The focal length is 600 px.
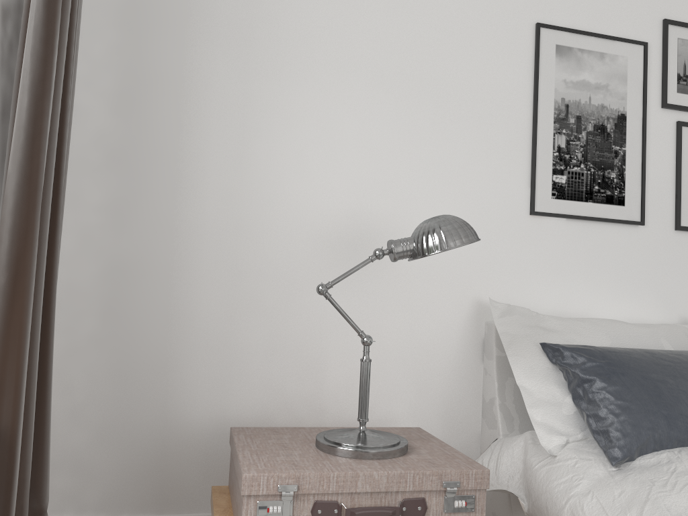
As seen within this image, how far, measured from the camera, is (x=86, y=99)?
6.74 feet

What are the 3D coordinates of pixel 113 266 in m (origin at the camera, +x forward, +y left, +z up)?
(2.05, 0.79, -0.03)

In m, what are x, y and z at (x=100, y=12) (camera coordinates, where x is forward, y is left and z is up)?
(2.08, 0.85, 0.86)

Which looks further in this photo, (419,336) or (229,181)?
(419,336)

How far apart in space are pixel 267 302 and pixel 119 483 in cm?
78

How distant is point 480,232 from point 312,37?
100 cm

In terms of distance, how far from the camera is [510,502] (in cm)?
209

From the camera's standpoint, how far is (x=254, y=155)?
2.19 m

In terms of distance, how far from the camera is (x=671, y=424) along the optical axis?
69.0 inches

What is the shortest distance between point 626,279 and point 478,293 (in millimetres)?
694

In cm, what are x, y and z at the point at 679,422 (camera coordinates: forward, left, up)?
(176, -99, -49)

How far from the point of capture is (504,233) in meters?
2.41

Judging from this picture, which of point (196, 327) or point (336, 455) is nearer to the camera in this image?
point (336, 455)

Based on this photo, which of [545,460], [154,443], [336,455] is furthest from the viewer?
[154,443]

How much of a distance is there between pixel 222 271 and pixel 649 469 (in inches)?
57.9

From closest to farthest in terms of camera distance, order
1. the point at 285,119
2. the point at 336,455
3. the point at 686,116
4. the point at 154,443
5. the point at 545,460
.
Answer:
the point at 336,455, the point at 545,460, the point at 154,443, the point at 285,119, the point at 686,116

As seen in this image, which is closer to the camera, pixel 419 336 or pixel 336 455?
pixel 336 455

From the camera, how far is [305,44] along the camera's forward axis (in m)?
2.25

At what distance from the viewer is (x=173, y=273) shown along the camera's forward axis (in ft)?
6.87

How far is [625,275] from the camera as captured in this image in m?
2.54

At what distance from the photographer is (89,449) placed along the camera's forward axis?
1997 millimetres

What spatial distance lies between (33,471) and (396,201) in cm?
148

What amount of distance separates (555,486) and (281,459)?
81cm
